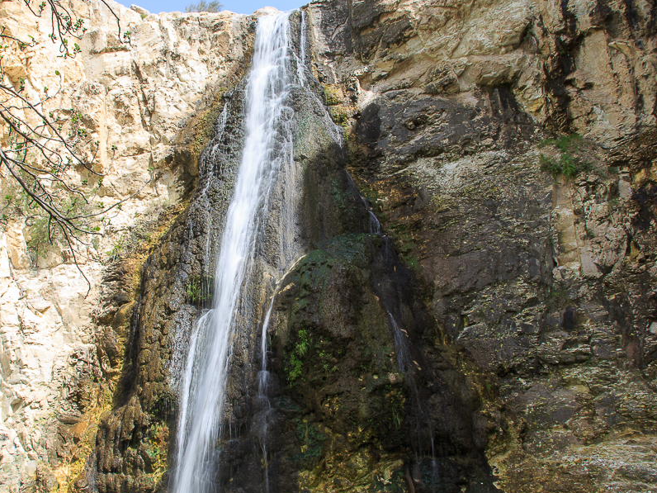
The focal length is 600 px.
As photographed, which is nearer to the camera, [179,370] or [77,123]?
[179,370]

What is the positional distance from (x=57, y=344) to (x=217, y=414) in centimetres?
464

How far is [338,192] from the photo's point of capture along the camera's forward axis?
38.9 feet

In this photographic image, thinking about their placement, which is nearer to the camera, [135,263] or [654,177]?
[654,177]

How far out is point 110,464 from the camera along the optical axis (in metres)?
9.78

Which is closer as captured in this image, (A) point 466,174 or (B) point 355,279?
(B) point 355,279

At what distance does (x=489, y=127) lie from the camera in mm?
11876

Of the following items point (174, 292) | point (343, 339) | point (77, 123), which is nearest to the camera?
point (343, 339)

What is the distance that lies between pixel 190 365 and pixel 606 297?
673 centimetres

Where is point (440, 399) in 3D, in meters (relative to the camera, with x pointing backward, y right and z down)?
(-9.04, 1.63, 2.25)

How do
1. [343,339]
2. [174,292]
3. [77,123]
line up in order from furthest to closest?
[77,123]
[174,292]
[343,339]

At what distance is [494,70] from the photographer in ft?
39.8

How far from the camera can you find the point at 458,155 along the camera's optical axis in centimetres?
1182

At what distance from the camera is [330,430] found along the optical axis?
866 cm

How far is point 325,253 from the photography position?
397 inches

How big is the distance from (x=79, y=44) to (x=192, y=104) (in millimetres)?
3726

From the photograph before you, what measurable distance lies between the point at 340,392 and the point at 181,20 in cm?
1170

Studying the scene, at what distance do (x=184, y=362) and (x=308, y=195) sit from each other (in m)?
4.02

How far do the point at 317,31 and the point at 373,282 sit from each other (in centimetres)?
767

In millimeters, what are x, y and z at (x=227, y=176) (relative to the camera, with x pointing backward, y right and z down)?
(-12328, -2124, -1466)

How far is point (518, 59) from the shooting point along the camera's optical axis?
1202 centimetres

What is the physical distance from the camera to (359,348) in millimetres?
9013

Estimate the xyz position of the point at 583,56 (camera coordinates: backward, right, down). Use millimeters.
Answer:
(-11130, 4473, -3367)
